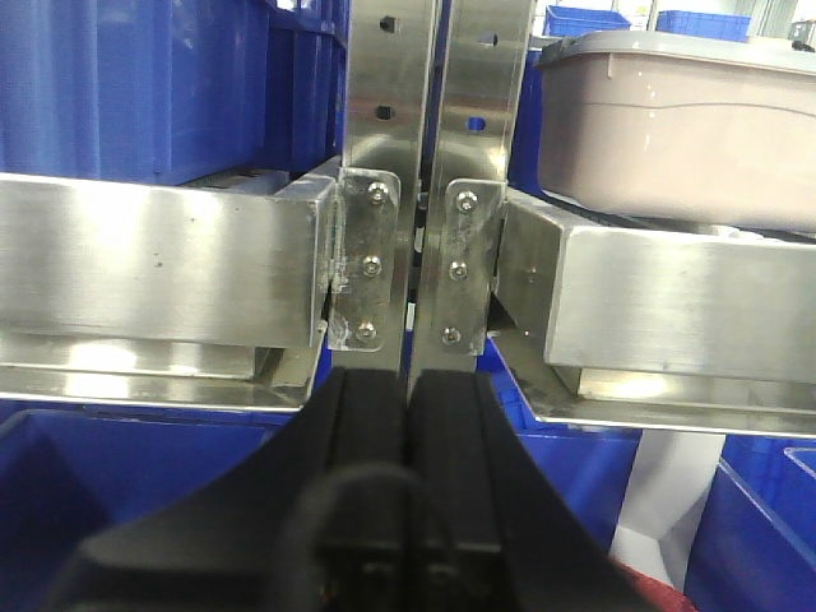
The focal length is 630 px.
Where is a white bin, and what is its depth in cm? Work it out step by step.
Pixel: (672, 126)
Edge pixels: (671, 217), (688, 38)
Size in the image = √((688 - 671)² + (217 - 38)²) = 180 px
Real size ≈ 13.7 cm
Distance = focal length · real size / size in the image = 630 · 13.7 / 180 = 48.0 cm
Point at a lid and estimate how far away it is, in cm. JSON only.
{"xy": [616, 41], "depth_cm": 46.7}
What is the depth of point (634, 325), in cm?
28.4
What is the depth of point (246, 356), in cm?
30.8
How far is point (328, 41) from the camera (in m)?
0.841
